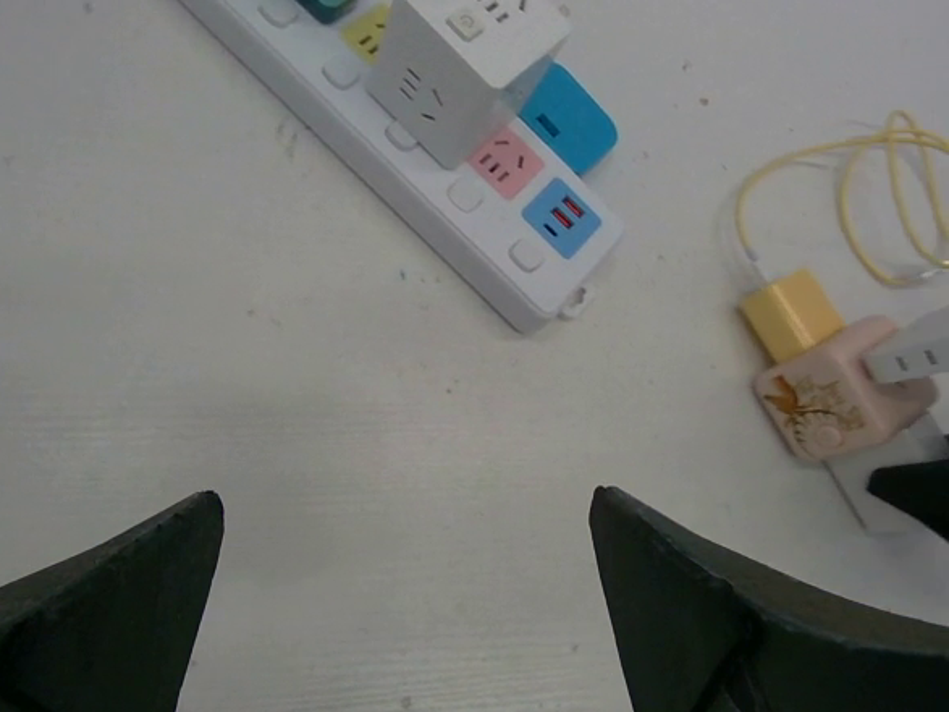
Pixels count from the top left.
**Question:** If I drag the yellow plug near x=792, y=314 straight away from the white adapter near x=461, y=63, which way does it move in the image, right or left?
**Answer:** right

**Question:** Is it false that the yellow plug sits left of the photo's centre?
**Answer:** yes

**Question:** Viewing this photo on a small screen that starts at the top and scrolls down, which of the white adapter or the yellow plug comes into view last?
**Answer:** the yellow plug

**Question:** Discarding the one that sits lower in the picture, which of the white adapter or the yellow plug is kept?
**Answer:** the white adapter

